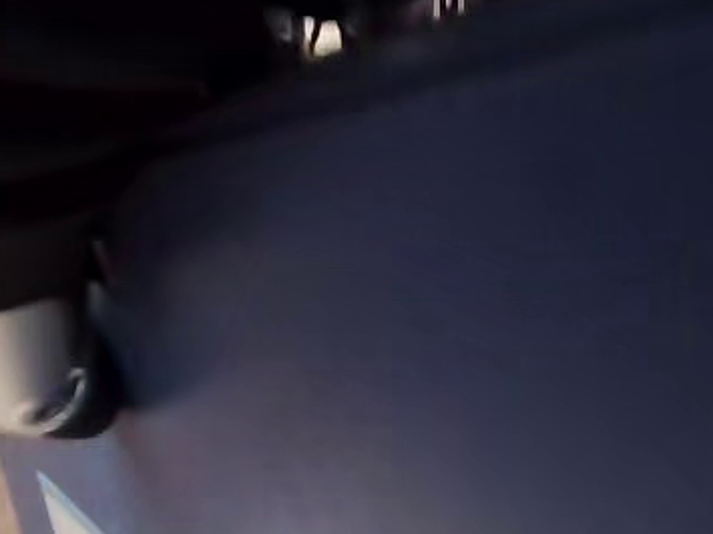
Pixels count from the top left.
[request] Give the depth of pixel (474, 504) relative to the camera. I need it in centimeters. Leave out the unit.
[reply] 5.2
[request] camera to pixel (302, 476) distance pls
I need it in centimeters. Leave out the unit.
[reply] 6.9
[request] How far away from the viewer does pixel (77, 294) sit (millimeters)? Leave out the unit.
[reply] 86
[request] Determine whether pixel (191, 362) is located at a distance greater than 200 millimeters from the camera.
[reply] No.
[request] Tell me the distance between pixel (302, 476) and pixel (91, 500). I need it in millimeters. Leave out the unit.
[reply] 78
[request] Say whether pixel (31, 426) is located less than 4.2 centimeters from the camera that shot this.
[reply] No.
